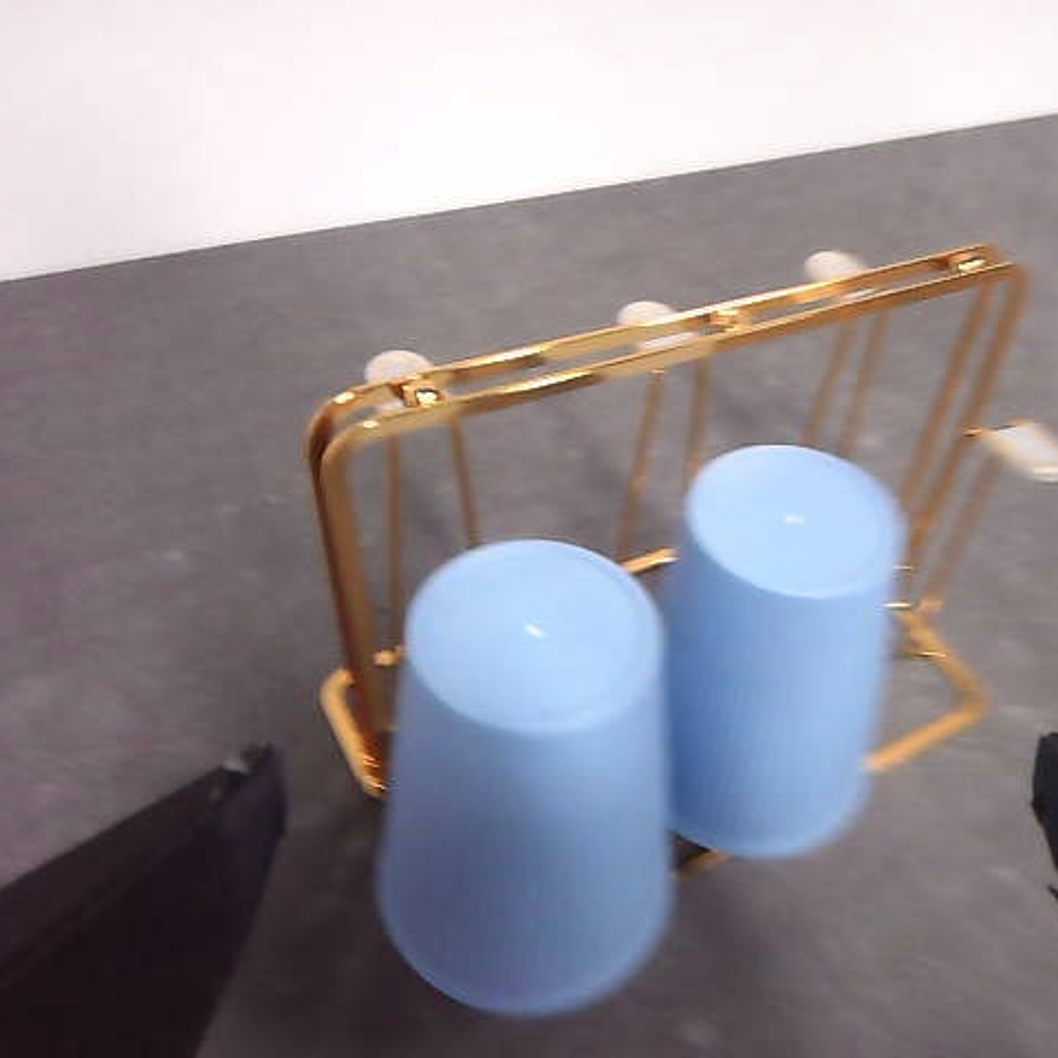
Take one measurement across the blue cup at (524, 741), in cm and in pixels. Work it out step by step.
Physical size: about 12.4 cm
Edges: (524, 541), (524, 1012)
Apparent size = 1012 - 541 = 471 px
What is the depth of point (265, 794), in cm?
11.8
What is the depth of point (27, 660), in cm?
37.1
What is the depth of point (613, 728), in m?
0.215
